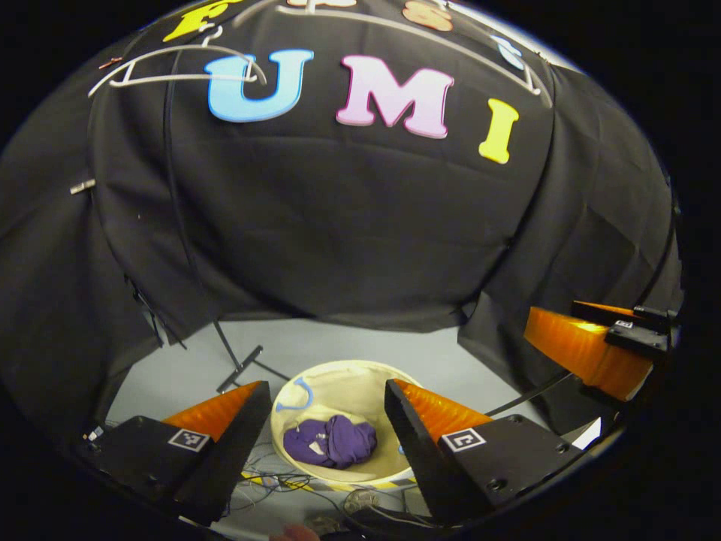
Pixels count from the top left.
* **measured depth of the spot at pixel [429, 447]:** 71 millimetres
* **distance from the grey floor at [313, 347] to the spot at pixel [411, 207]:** 749 millimetres
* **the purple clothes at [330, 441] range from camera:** 493 millimetres
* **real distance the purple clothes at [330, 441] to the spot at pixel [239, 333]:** 702 millimetres
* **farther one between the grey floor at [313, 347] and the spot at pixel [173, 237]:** the grey floor at [313, 347]
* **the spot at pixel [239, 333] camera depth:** 963 millimetres
